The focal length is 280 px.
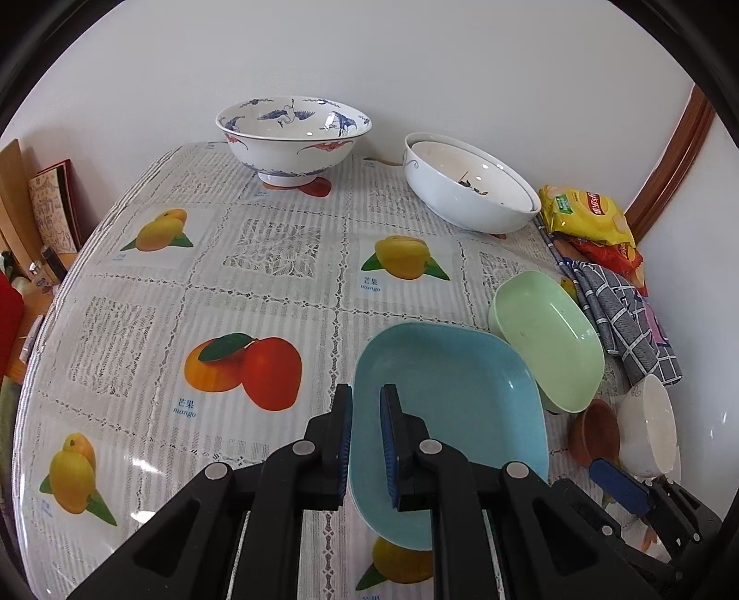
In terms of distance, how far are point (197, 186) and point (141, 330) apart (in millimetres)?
198

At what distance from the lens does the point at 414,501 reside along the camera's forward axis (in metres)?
0.064

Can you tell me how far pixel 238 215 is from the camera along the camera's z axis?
253 mm

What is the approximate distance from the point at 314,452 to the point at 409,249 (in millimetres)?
224

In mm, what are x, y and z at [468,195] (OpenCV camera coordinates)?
(105, -126, 253)

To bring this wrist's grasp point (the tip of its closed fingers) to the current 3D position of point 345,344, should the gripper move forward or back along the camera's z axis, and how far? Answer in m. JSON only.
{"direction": "forward", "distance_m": 0.075}

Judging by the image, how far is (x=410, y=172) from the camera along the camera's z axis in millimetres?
290

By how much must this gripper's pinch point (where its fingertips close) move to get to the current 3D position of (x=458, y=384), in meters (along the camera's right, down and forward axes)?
(0.066, 0.009, 0.057)

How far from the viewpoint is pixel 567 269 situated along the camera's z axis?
0.339 m

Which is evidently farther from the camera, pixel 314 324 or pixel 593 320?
pixel 593 320

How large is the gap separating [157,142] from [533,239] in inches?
25.45

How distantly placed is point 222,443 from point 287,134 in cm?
37.8

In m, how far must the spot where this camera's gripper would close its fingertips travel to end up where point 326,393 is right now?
0.059

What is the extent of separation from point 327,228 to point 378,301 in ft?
0.313

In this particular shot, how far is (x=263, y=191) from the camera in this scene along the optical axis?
285 mm

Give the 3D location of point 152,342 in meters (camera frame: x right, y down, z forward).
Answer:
(-0.157, 0.016, 0.167)

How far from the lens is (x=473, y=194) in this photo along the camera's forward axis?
24.9 centimetres

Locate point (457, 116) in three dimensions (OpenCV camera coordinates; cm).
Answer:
(14.5, -31.9, 34.1)

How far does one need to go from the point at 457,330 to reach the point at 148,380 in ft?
0.720

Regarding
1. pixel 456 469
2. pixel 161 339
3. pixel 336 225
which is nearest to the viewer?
pixel 456 469

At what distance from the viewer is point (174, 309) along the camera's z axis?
18.5 cm

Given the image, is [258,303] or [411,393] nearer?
[411,393]

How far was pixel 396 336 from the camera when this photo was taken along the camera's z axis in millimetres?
178

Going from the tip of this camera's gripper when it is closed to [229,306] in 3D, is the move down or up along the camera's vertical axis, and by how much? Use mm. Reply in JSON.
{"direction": "up", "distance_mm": 46}

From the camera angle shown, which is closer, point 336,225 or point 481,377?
point 481,377

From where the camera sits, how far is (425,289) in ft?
0.828

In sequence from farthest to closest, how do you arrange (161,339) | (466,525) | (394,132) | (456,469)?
(394,132), (161,339), (456,469), (466,525)
